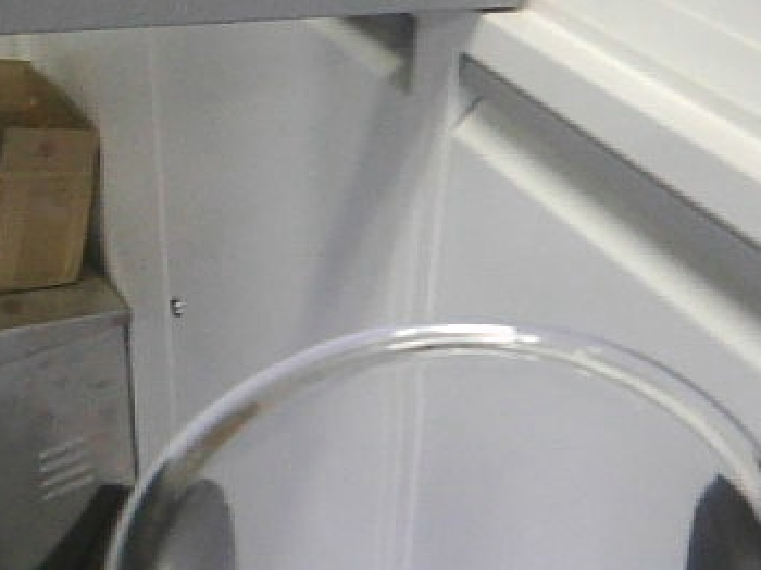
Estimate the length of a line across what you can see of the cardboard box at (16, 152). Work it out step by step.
Real span ~ 29.2 cm
Endpoints: (9, 287), (22, 61)
Span in pixels = sqrt((22 - 9)**2 + (287 - 61)**2) = 226 px
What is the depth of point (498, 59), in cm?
52.8
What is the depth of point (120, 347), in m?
1.31
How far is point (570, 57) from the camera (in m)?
0.49
